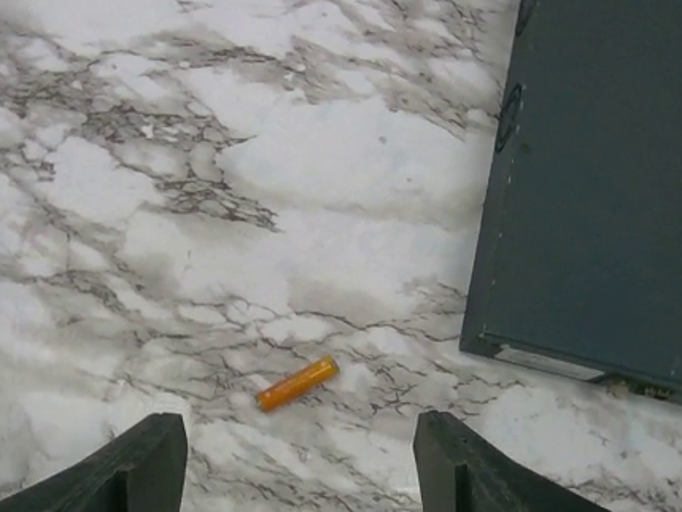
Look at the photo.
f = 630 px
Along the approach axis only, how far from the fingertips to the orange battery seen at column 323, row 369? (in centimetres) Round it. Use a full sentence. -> Along the tool axis, the orange battery seen at column 323, row 369 sits beyond the tool tip by 11 cm.
